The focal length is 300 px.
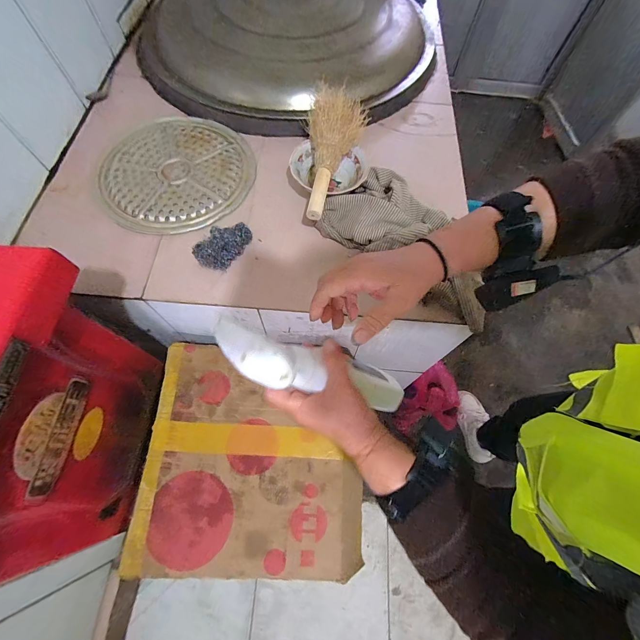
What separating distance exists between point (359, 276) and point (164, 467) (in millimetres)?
534

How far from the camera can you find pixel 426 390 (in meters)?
0.937

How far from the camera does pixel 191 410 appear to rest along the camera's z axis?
59.5 cm

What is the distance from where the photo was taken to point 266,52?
70.9 cm

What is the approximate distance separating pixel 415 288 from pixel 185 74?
85.5cm

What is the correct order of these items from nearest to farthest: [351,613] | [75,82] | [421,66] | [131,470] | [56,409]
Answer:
[56,409]
[131,470]
[75,82]
[421,66]
[351,613]

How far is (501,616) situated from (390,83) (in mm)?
981

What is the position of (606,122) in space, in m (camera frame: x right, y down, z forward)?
(1.484, -1.019, 1.549)

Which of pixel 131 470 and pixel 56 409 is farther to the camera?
pixel 131 470

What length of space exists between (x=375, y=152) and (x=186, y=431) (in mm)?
714

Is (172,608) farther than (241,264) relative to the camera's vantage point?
Yes

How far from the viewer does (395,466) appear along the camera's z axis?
0.264 metres

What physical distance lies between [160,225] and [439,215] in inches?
20.91

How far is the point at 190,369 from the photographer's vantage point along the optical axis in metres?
0.620

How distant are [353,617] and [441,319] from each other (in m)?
1.001

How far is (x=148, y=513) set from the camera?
1.716 feet

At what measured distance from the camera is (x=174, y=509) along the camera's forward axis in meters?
0.528

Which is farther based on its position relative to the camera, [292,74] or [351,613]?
[351,613]

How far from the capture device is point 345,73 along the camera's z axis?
715 mm

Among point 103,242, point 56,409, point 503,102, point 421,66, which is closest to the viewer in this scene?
point 56,409

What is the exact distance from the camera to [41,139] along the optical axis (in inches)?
23.95

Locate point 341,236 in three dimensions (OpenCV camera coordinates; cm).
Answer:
(4.2, -15.5, 56.0)

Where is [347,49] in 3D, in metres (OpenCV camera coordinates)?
(0.068, -0.642, 0.728)
